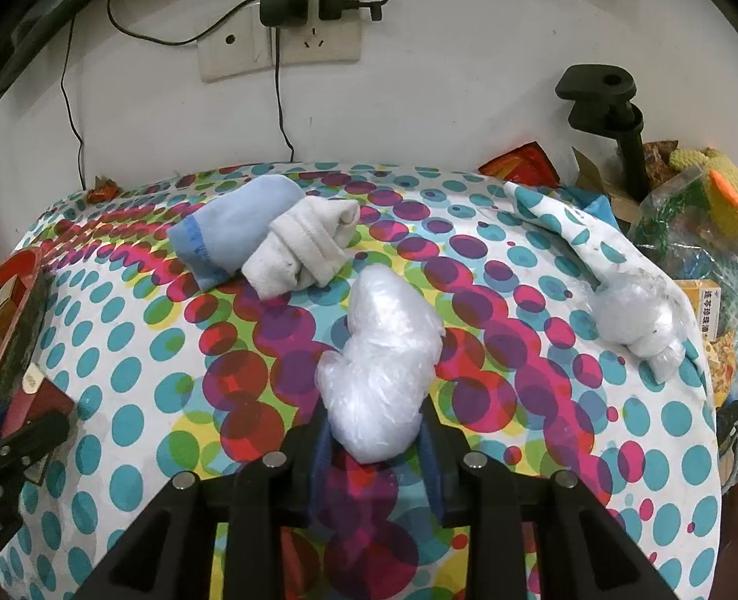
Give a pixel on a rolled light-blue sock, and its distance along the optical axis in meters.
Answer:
(228, 231), 0.165 meters

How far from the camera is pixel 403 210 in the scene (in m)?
0.240

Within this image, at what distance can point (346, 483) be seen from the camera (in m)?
0.104

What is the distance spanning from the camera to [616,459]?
99 mm

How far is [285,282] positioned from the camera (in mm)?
157

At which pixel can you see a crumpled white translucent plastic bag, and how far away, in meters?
(384, 368), 0.101 meters

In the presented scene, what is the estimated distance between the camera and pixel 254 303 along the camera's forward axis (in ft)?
0.558

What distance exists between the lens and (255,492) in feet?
0.195

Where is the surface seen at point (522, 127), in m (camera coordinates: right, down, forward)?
(0.159, -0.184, 0.256)

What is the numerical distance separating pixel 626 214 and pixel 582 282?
0.144 m

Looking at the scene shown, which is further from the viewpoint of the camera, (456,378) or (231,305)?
(231,305)

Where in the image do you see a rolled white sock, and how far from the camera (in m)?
(304, 252), 0.152 m

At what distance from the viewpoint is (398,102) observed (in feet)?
0.845

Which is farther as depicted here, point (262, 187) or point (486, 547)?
point (262, 187)

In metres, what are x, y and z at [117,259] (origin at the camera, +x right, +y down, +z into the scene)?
(-0.229, -0.041, 0.208)

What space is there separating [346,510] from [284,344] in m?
0.086

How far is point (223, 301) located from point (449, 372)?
0.441 ft

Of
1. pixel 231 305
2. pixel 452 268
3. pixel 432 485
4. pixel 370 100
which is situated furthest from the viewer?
pixel 370 100

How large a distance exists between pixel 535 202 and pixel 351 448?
0.216 metres

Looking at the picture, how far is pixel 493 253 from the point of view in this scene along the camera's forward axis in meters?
0.204
